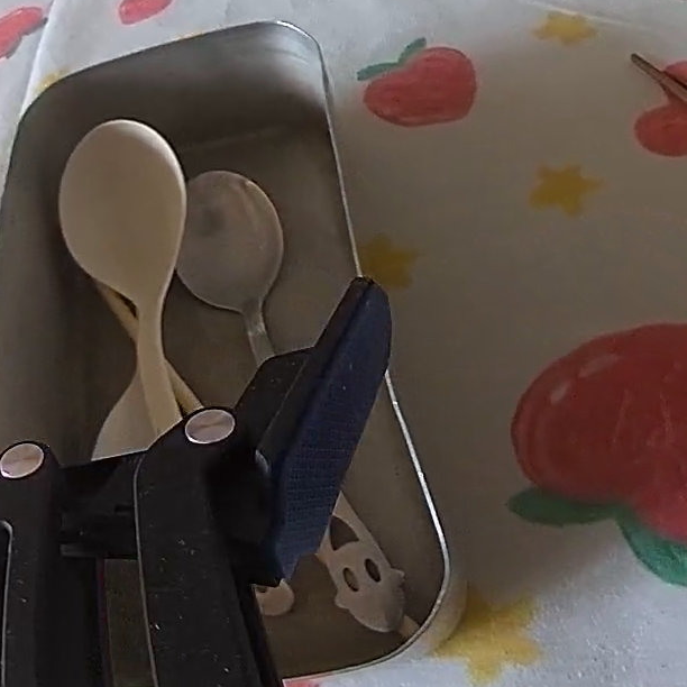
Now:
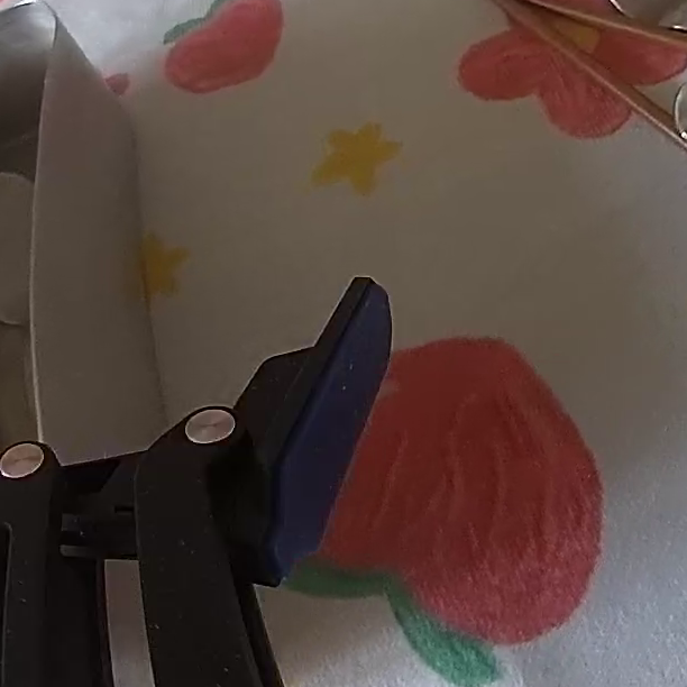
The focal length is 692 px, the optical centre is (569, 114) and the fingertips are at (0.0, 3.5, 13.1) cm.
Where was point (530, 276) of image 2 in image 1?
out of view
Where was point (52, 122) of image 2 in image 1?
[334, 131]
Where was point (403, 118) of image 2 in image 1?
[597, 163]
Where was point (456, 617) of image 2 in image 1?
[672, 529]
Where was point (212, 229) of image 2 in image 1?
[438, 236]
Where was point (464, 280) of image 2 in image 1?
[660, 282]
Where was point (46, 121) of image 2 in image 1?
[334, 129]
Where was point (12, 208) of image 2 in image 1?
[228, 203]
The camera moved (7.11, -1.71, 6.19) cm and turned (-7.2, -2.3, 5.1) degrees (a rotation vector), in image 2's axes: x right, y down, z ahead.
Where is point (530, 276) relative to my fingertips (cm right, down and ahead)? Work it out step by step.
In image 1: out of view, so can't triangulate
Depth by eye ≈ 17.2 cm
Right of the camera = (x − centre x) × depth ÷ focal length = (530 − 569) × 17.2 ÷ 692 = -1.0 cm
Down from the camera = (y − centre y) × depth ÷ focal length = (276 − 114) × 17.2 ÷ 692 = 4.0 cm
Offset = (right, down, depth) − fingertips = (-1.0, 4.0, 17.2) − (0.0, 3.5, 13.1) = (-1.0, 0.5, 4.1) cm
If I closed now, would that point be between the fingertips? no
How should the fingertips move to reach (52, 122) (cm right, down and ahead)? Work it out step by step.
In image 1: (334, 131)
Lens distortion: too large to triangulate
Depth by eye ≈ 14.3 cm
Right of the camera ≈ -13.4 cm
Down from the camera ≈ 0.2 cm
Offset = (right, down, depth) − fingertips = (-13.4, 0.2, 14.3) − (0.0, 3.5, 13.1) = (-13.4, -3.3, 1.2) cm
If I closed now, would that point be between the fingertips? no
